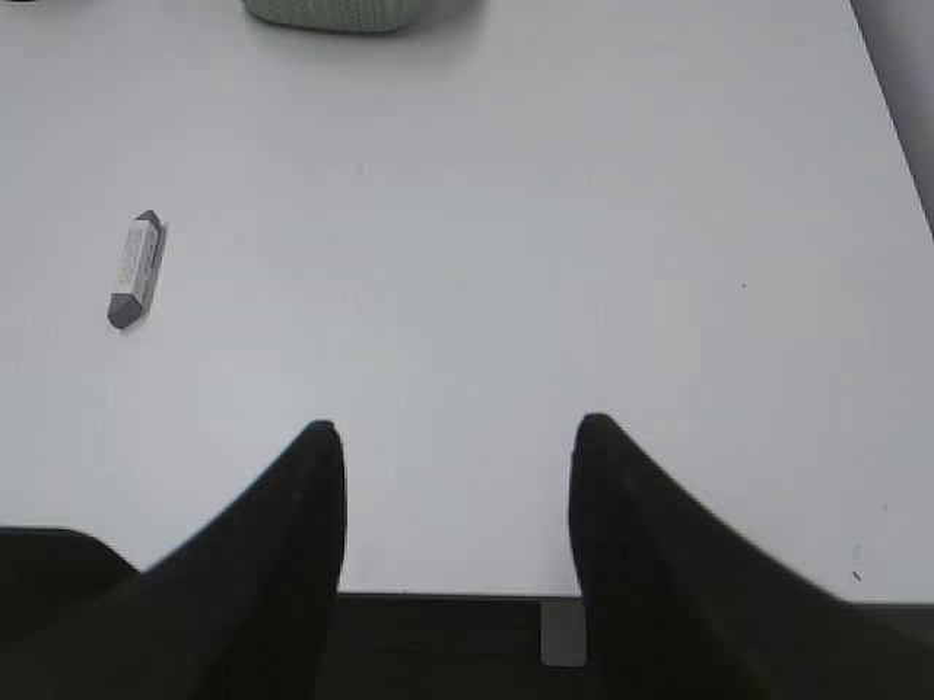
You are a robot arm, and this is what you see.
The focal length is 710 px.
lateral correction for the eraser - left
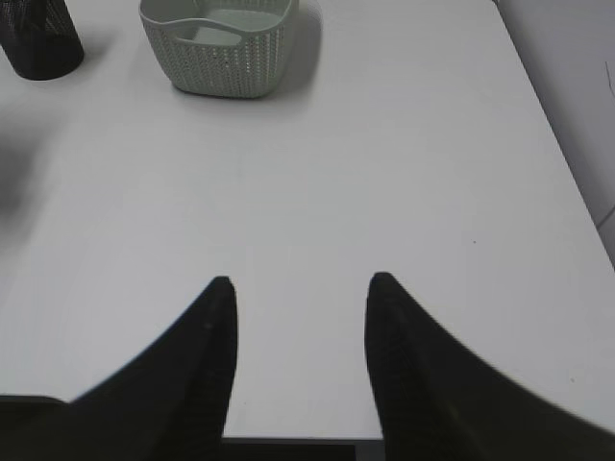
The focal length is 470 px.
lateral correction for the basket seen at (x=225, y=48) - left
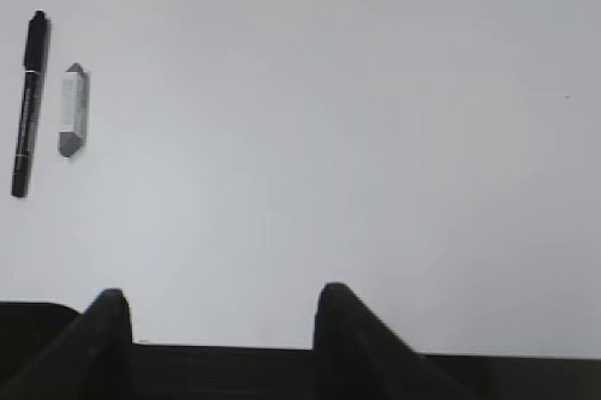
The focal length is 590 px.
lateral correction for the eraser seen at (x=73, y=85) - left
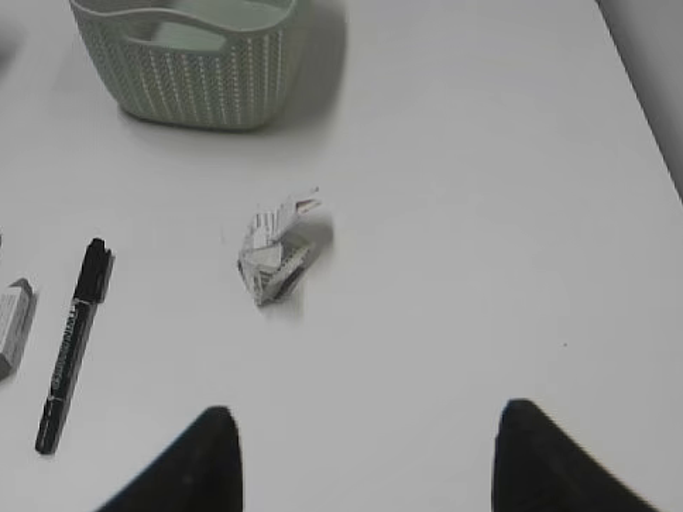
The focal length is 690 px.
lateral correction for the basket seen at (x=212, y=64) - left
